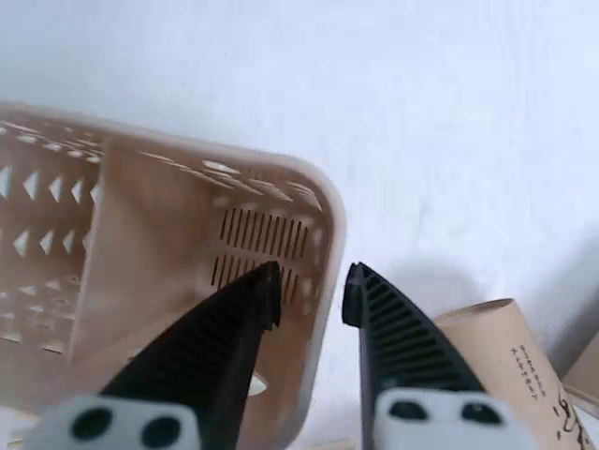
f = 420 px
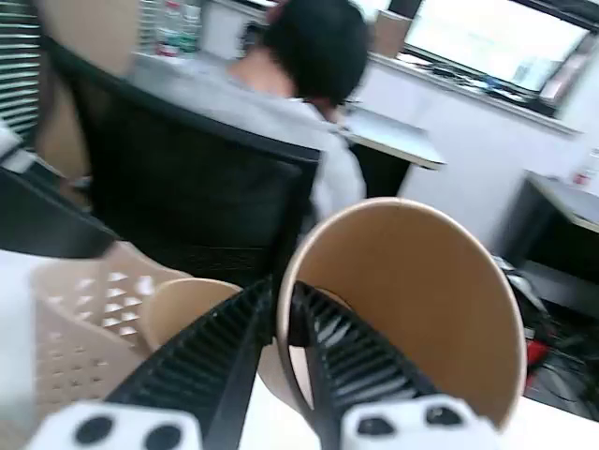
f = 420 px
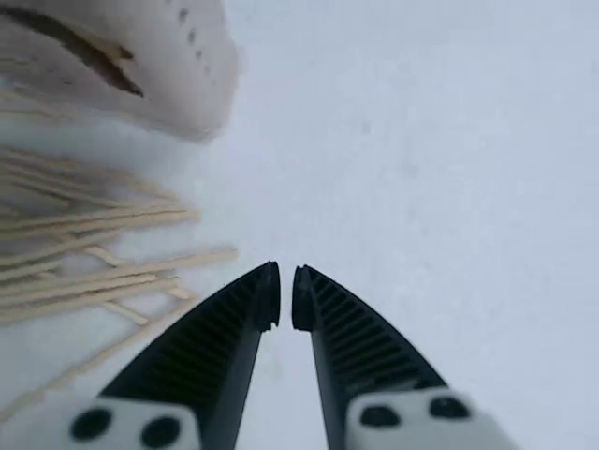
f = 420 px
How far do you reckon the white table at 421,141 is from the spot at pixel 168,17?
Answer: approximately 7.0 inches
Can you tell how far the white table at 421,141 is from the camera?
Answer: approximately 11.0 inches
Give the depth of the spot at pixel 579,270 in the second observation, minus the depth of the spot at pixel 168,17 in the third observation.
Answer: 80.3 inches
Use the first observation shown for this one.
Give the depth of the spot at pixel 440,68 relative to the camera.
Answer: approximately 9.8 inches
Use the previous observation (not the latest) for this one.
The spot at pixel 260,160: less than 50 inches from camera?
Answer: yes
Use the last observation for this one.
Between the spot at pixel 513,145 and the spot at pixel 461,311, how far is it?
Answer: approximately 4.5 inches
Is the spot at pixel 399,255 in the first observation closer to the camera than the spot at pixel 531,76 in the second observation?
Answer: yes
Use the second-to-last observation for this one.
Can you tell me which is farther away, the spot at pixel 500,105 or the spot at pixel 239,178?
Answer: the spot at pixel 500,105
